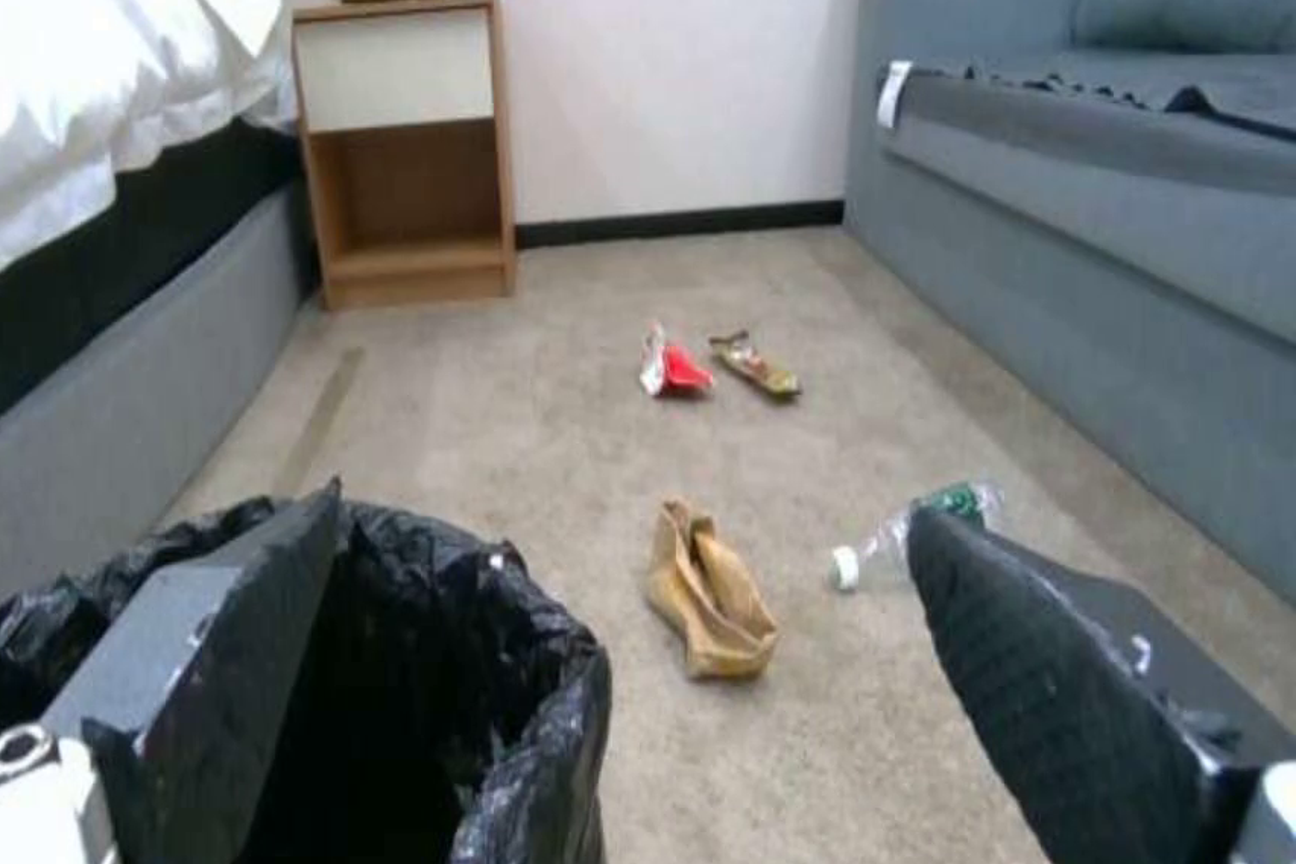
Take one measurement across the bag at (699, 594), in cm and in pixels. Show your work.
Actual size ~ 9.1 cm
Edges: (662, 615), (746, 569)
Size in the image = sqrt((746 - 662)**2 + (615 - 569)**2) = 96 px
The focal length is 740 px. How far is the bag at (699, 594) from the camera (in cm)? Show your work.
Depth = focal length * actual size / size in the image = 740 * 9.1 / 96 = 70.1 cm
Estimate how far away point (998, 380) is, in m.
1.13
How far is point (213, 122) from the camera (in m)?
1.11
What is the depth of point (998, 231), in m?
1.13
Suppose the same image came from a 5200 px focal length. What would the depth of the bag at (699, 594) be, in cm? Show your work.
Depth = focal length * actual size / size in the image = 5200 * 9.1 / 96 = 492.9 cm
